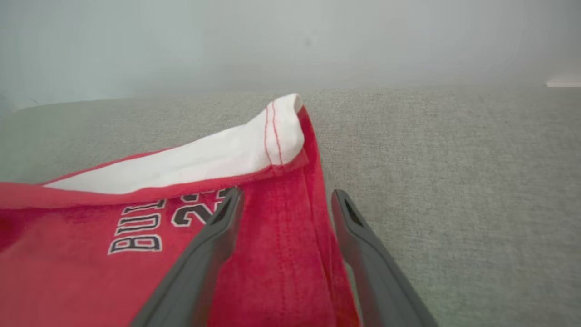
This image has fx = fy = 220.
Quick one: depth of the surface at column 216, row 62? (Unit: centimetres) By my estimate, the surface at column 216, row 62 is 45.6 cm from the camera.
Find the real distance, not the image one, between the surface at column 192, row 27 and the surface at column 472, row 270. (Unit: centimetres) The segment joining the surface at column 192, row 27 and the surface at column 472, row 270 has a length of 49.0 cm.
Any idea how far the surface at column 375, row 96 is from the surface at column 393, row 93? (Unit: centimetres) In the real scene, the surface at column 375, row 96 and the surface at column 393, row 93 are separated by 1.5 cm, point to point.
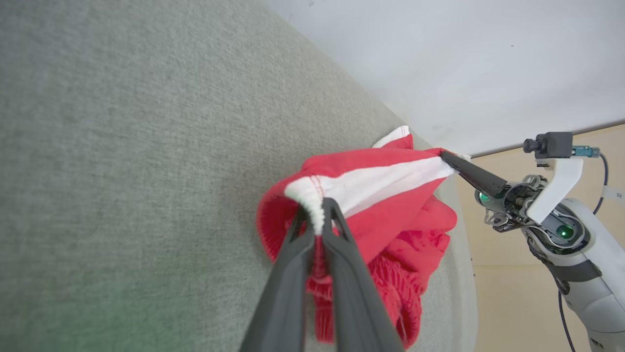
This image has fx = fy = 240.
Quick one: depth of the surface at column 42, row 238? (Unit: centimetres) By my estimate, the surface at column 42, row 238 is 7.0 cm from the camera.
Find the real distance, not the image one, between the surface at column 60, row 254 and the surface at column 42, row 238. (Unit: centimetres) The segment joining the surface at column 60, row 254 and the surface at column 42, row 238 has a length of 0.7 cm.
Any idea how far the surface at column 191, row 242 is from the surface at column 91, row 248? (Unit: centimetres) In the real scene, the surface at column 191, row 242 and the surface at column 91, row 248 are separated by 3.3 cm, point to point.
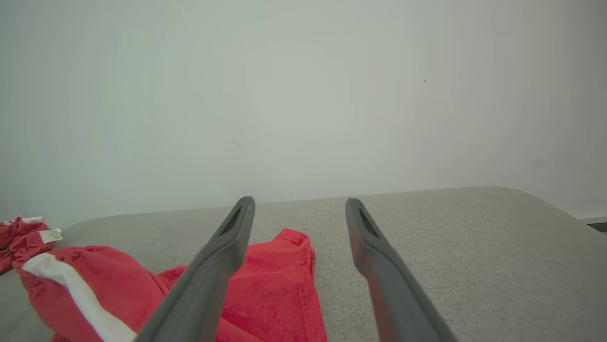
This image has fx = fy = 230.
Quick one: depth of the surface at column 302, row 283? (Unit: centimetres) By my estimate, the surface at column 302, row 283 is 22.5 cm from the camera.
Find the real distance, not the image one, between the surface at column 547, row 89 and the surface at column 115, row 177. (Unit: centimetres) The segment joining the surface at column 547, row 89 and the surface at column 115, row 177 has a length of 133.3 cm.
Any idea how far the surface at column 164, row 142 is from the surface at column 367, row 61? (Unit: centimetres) In the real scene, the surface at column 164, row 142 and the surface at column 367, row 61 are separated by 65.0 cm, point to point.
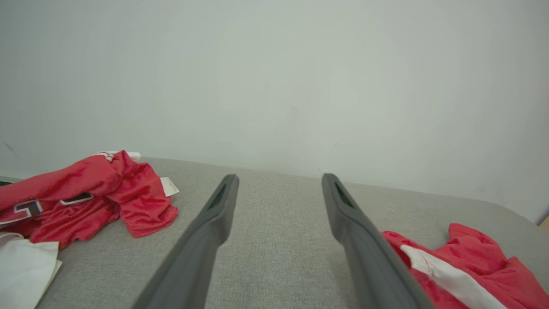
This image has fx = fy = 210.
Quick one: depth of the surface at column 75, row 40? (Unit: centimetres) By my estimate, the surface at column 75, row 40 is 52.1 cm from the camera.
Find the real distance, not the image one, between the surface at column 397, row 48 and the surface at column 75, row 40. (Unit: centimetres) The segment joining the surface at column 397, row 48 and the surface at column 75, row 40 has a length of 87.6 cm.
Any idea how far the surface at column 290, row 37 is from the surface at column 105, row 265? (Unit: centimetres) In the real scene, the surface at column 290, row 37 and the surface at column 105, row 265 are separated by 59.4 cm, point to point.
